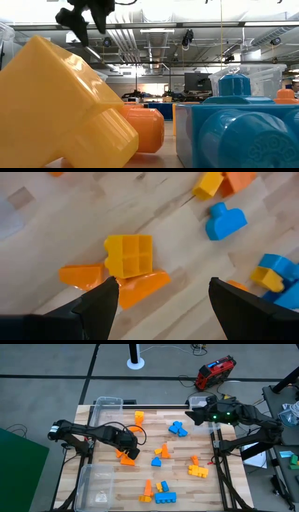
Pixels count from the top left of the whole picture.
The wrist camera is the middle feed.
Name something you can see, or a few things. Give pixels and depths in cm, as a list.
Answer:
- yellow block [130, 256]: 22.7 cm

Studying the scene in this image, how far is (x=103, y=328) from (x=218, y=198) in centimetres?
30.2

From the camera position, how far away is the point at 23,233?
24.4 centimetres

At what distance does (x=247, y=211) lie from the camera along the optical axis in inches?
11.86

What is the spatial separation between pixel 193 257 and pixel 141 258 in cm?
11.0

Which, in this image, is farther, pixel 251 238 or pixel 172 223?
pixel 251 238

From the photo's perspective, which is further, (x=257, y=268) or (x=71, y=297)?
(x=257, y=268)

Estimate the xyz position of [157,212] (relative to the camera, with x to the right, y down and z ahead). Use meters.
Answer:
(0.013, -0.082, 0.274)

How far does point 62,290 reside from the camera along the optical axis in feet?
0.868

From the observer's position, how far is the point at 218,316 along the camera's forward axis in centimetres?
9.3

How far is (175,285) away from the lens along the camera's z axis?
0.973ft

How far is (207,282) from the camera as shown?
306 mm

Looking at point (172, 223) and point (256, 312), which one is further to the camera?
point (172, 223)

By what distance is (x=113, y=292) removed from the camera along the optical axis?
0.299 feet

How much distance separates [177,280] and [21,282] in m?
0.274

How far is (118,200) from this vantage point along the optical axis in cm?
26.1

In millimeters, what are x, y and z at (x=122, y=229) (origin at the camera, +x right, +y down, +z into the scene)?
(-50, -49, 268)

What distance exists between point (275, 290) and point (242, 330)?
30.9cm
